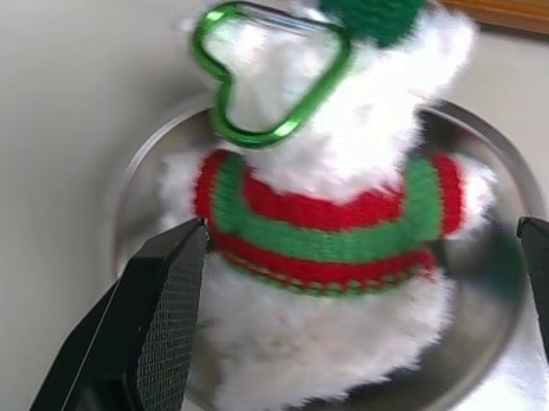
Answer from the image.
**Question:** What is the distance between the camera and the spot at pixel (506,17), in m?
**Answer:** 0.22 meters

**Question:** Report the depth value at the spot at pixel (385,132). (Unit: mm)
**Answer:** 147 millimeters

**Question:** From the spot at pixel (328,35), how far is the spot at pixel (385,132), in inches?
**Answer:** 1 inch

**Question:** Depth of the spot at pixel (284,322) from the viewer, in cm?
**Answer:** 17 centimeters

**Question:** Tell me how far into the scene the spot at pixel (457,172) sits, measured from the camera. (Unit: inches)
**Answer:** 7 inches

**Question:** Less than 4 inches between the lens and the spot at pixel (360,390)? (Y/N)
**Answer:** N

